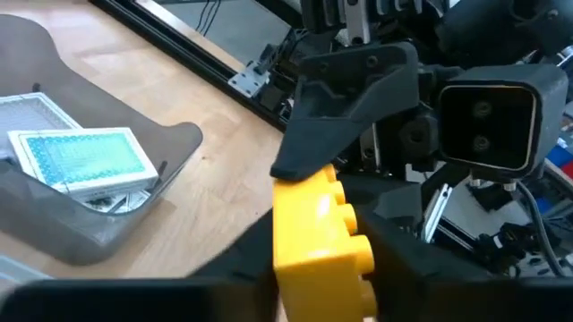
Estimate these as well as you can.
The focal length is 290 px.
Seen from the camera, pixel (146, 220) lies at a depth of 27.8 cm.
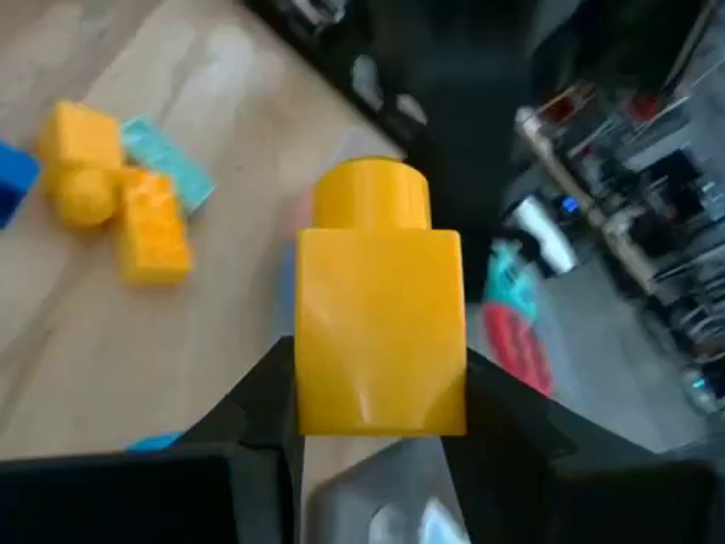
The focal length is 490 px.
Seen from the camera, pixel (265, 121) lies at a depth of 42.4 cm.
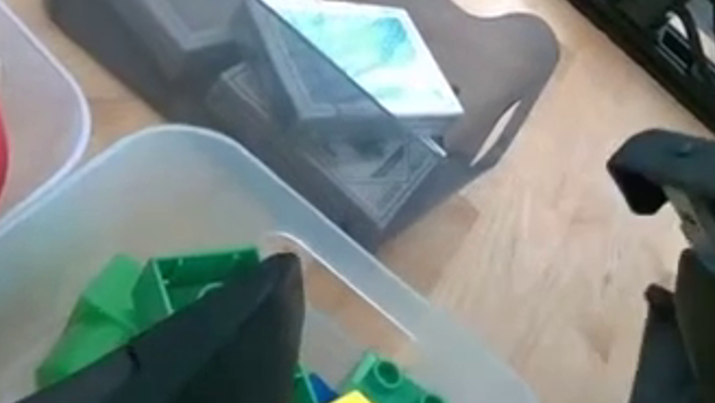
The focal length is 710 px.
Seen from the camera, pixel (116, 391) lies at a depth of 6.8 cm.
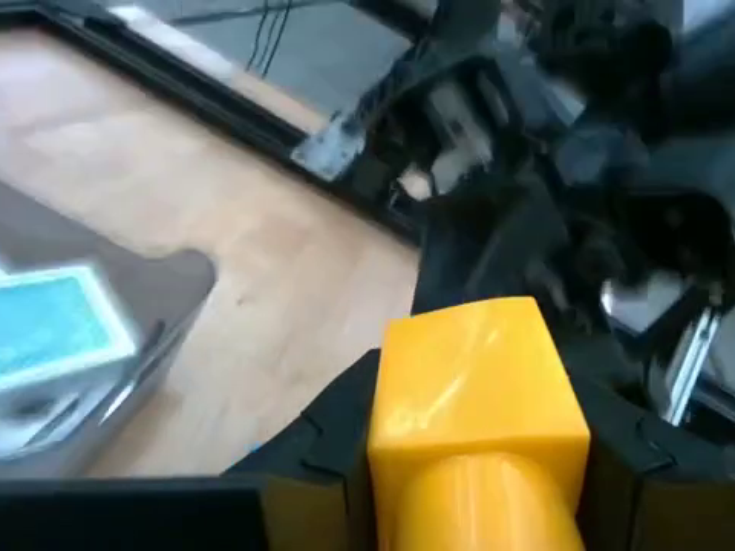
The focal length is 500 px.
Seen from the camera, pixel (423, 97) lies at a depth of 16.7 cm.
